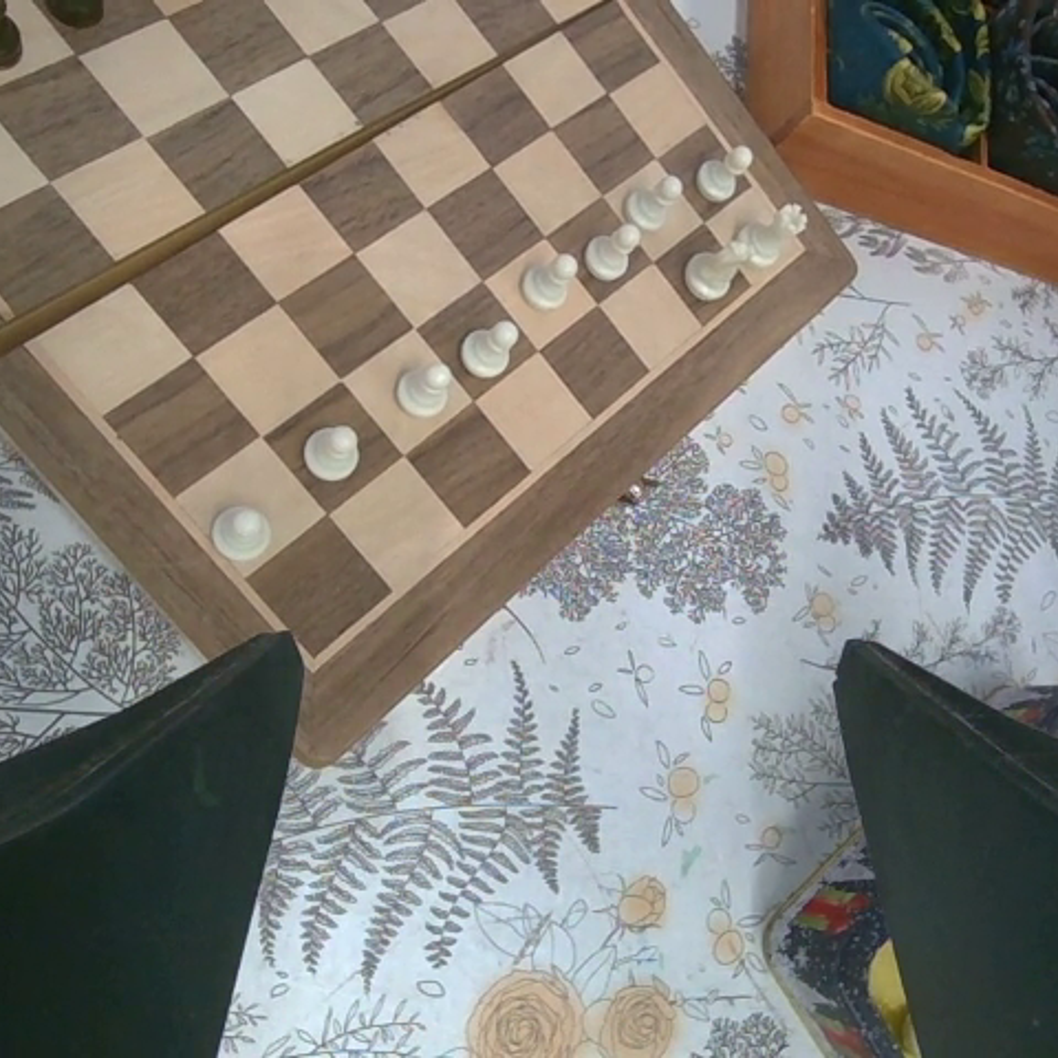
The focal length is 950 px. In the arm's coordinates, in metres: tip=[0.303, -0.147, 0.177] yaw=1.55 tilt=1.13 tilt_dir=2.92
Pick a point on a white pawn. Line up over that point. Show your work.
White pawn: at (721, 170)
Going straight down, the gripper lands at: (377, 700)
Offset right in the picture ≈ 0.116 m
Offset up in the picture ≈ 0.201 m
Picture right, in the arm's axes = (cos(yaw), sin(yaw)) = (cos(1.55), sin(1.55)) = (0.021, 1.000)
Picture up, in the arm's axes = (-sin(yaw), cos(yaw)) = (-1.000, 0.021)
Move = offset right × picture right + offset up × picture up = 0.116 × (0.021, 1.000) + 0.201 × (-1.000, 0.021) = (-0.199, 0.120) m
Target = tip + move = (0.303, -0.147) + (-0.199, 0.120) = (0.104, -0.027) m
Distance to move = √((-0.199)² + 0.120²) = 0.232 m
Already lined up (within 0.02 m)? 0.232 ≥ 0.02, so no
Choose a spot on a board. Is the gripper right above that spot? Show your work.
Board: at (54, 159)
Going straight down, the gripper lands at: (377, 700)
Offset right in the picture ≈ -0.103 m
Offset up in the picture ≈ 0.150 m
Picture right, in the arm's axes = (cos(yaw), sin(yaw)) = (cos(1.55), sin(1.55)) = (0.021, 1.000)
Picture up, in the arm's axes = (-sin(yaw), cos(yaw)) = (-1.000, 0.021)
Move = offset right × picture right + offset up × picture up = -0.103 × (0.021, 1.000) + 0.150 × (-1.000, 0.021) = (-0.152, -0.100) m
Target = tip + move = (0.303, -0.147) + (-0.152, -0.100) = (0.151, -0.247) m
Distance to move = √((-0.152)² + (-0.100)²) = 0.182 m
Lined up (within 0.02 m)? 0.182 ≥ 0.02, so no
